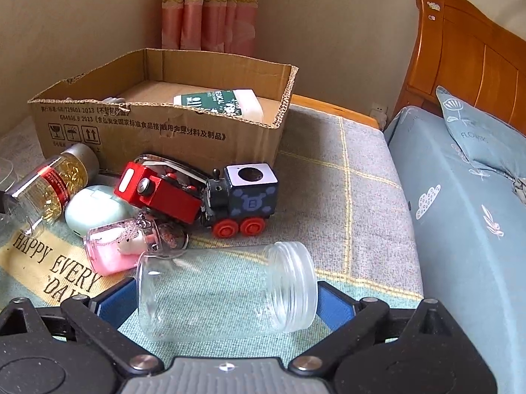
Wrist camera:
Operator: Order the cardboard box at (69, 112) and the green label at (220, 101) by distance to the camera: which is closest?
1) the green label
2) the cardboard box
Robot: 2
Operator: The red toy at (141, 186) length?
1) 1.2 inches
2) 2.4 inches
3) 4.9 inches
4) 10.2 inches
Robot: 2
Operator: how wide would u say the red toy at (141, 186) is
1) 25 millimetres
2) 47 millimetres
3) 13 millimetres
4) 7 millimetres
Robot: 1
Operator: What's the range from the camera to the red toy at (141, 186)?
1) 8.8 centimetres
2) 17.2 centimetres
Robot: 2
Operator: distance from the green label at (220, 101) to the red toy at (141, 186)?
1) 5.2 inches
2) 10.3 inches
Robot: 1
